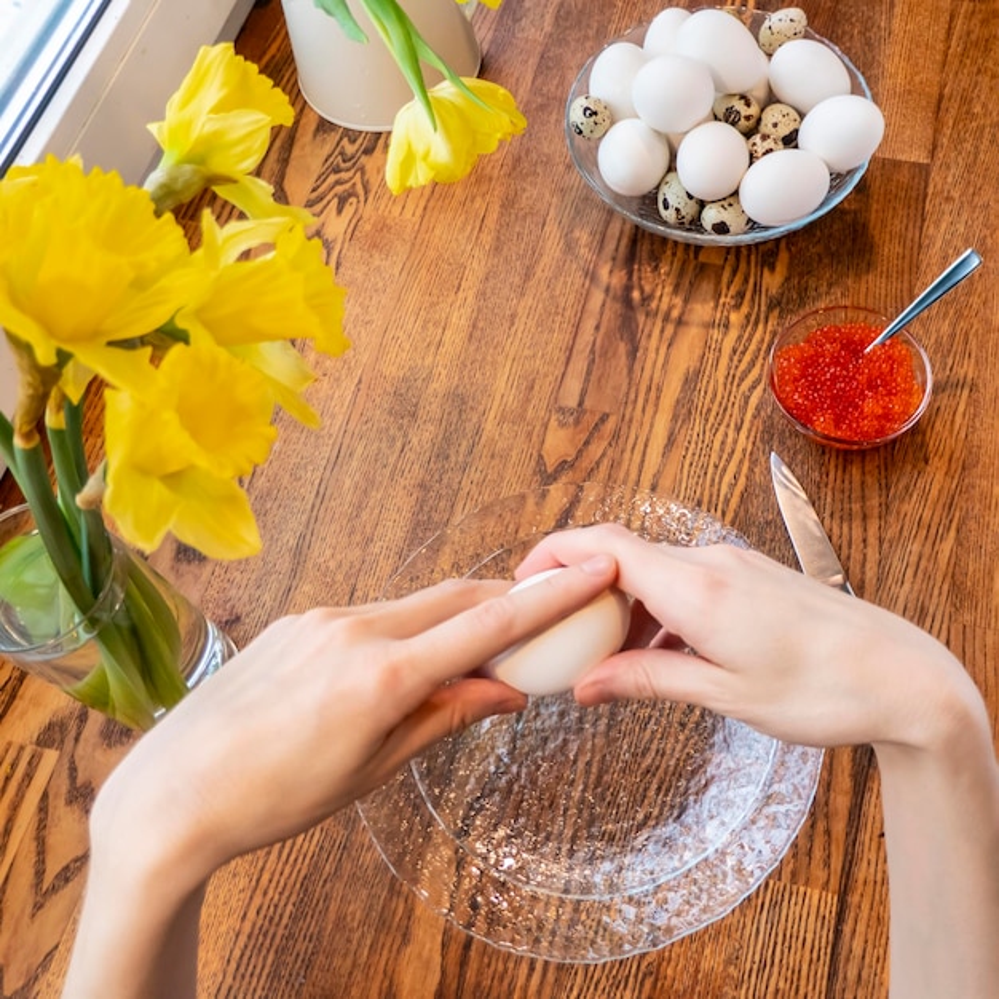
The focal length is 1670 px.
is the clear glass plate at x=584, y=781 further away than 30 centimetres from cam Yes
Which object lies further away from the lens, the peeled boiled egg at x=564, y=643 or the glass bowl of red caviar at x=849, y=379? The glass bowl of red caviar
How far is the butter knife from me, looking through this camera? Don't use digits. Eighty-seven centimetres
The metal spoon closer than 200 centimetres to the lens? Yes
